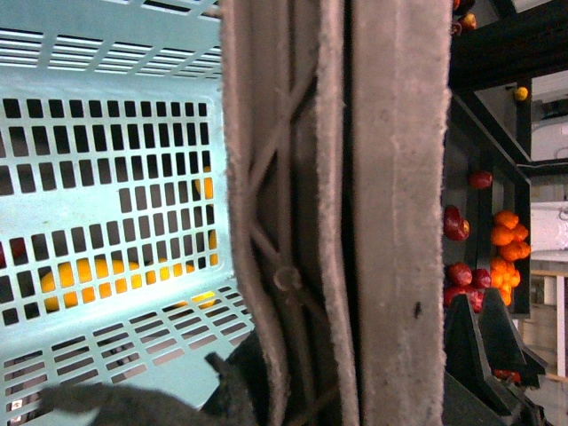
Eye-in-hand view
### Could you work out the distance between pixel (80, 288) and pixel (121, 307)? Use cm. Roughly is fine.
4 centimeters.

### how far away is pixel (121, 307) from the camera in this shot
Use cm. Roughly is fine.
32 centimeters.

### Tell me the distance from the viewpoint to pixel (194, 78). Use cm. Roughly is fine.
31 centimeters.

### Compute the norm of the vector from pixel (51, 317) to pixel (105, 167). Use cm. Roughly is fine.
13 centimeters.

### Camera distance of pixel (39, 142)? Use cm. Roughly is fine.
27 centimeters.

